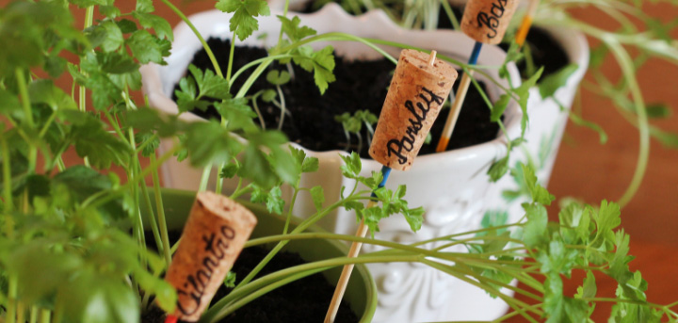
The physical width of the wooden skewer stick at (458,102) comes out to 0.003 meters.
In the real world, the longest dimension of the brown cork stopper at (411,108) is about 0.038 meters.
The estimated depth of the wooden skewer stick at (458,102) from the camera is 0.404 meters.
